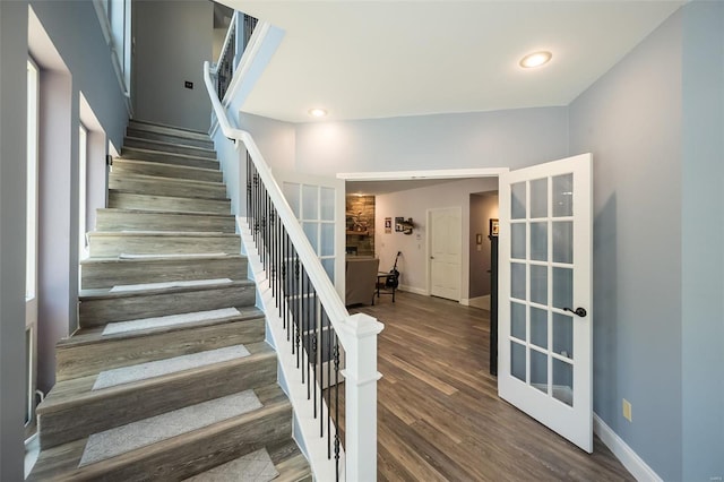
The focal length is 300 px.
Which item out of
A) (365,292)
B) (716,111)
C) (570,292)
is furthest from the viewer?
(365,292)

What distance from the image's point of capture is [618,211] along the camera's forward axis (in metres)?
1.93

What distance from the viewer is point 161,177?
9.78ft

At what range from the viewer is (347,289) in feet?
18.5

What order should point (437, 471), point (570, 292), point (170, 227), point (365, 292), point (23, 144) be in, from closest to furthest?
1. point (23, 144)
2. point (437, 471)
3. point (570, 292)
4. point (170, 227)
5. point (365, 292)

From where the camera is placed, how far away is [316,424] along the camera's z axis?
4.97 ft

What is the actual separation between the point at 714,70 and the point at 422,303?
5.12 m

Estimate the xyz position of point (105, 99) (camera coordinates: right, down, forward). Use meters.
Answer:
(-2.09, -1.16, 2.41)

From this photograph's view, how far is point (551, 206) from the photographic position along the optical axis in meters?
2.18

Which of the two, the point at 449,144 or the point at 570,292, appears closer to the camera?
the point at 570,292

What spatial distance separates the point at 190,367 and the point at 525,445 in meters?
2.17

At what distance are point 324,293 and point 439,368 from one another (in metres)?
2.27

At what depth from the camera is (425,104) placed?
8.48 feet

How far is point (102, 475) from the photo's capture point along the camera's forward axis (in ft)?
3.76

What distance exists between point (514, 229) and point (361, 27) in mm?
1911

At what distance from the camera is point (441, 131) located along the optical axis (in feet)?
9.15

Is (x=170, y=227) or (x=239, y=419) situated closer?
(x=239, y=419)

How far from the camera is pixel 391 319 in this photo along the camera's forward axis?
4926 millimetres

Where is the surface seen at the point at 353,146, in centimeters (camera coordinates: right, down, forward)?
(-9, -95, 299)

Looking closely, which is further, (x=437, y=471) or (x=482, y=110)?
(x=482, y=110)

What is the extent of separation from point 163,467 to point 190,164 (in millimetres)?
3093

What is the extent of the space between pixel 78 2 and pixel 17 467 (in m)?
2.29

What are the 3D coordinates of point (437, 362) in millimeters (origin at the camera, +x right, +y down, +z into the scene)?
(823, 1330, 3238)
